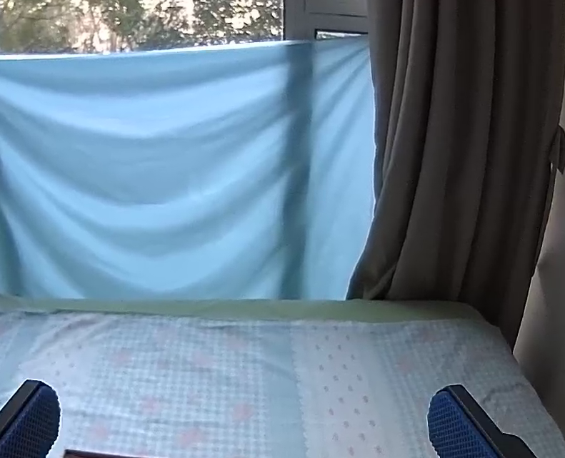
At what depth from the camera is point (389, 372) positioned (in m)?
0.83

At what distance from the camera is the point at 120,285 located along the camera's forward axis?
1.24 metres

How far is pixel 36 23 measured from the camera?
0.97 m

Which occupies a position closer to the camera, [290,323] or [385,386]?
[385,386]

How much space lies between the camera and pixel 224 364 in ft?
2.77

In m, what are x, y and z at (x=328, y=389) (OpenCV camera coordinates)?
(0.091, 0.302, 0.789)

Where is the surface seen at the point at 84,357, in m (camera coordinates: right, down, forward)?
(-0.413, 0.267, 0.827)

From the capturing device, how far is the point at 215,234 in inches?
47.30

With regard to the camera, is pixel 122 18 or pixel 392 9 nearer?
pixel 392 9

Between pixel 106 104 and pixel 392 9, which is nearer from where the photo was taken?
pixel 392 9

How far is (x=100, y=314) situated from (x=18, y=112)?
609mm

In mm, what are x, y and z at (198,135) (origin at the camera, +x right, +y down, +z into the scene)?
(-212, -242, 1093)

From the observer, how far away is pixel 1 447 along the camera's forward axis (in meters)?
0.07

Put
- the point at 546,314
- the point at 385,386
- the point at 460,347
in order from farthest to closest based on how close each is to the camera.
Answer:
the point at 546,314
the point at 460,347
the point at 385,386

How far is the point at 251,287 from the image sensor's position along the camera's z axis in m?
1.27

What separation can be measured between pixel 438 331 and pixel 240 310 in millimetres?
463

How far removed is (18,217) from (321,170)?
34.94 inches

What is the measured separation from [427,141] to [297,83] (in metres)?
0.36

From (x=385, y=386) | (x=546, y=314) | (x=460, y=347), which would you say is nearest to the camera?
(x=385, y=386)

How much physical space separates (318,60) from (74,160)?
2.263 ft

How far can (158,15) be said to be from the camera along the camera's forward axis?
998mm

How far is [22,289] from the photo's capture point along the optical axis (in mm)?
1240

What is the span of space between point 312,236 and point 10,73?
96.5cm
